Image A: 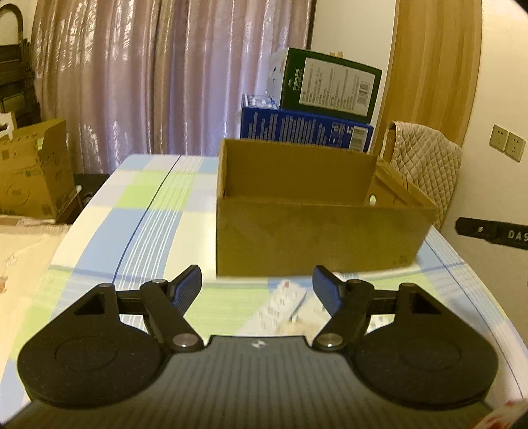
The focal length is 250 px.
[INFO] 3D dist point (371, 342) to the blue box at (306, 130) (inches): 18.3
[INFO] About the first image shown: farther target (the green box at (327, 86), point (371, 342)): green box at (327, 86)
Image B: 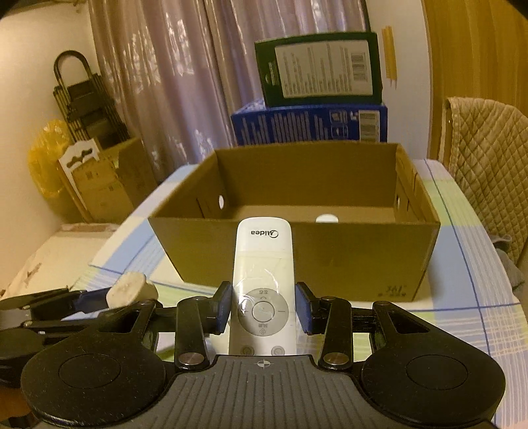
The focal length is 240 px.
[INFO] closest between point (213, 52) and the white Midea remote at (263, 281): white Midea remote at (263, 281)
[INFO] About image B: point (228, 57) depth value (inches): 45.1
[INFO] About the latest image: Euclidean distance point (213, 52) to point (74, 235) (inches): 54.0
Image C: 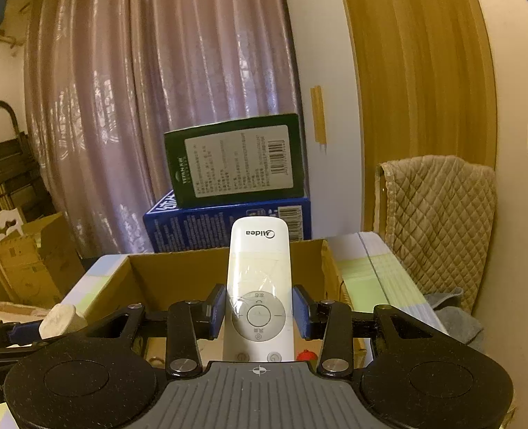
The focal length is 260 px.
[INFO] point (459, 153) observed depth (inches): 22.2
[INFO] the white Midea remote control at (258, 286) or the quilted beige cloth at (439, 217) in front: white Midea remote control
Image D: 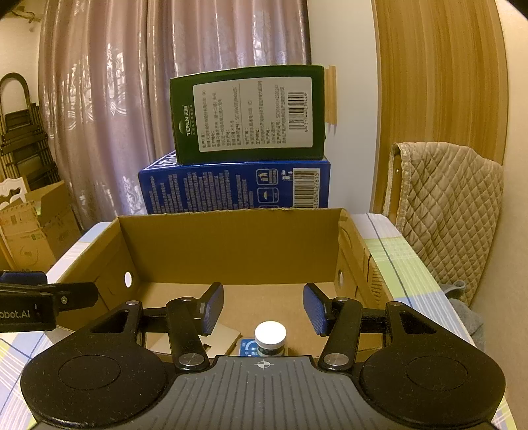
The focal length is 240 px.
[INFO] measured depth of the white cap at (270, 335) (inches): 8.8
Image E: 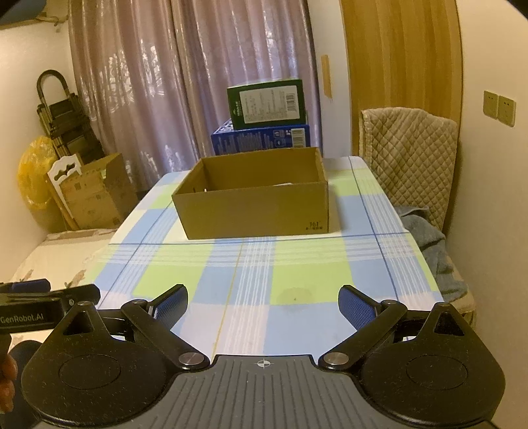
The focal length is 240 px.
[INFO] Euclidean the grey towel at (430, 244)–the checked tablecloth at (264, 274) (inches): 25.8
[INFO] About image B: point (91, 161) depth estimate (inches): 44.7
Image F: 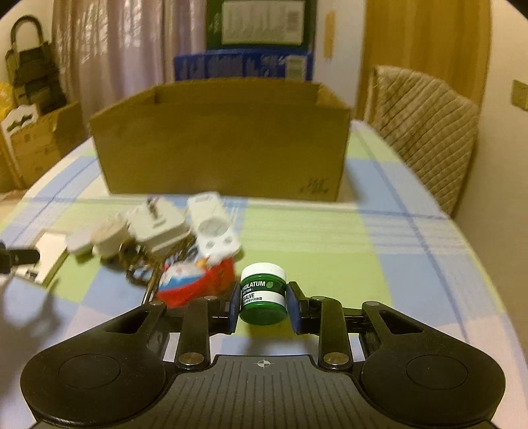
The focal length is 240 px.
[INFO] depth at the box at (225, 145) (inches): 10.8
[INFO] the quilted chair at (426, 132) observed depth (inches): 23.1
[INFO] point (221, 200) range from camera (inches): 12.6
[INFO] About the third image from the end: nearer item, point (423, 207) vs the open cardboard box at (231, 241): open cardboard box at (231, 241)
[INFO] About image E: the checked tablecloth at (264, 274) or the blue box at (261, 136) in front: checked tablecloth
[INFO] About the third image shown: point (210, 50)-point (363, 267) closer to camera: point (363, 267)
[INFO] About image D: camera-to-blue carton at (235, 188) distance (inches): 13.3
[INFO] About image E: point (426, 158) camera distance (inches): 30.1
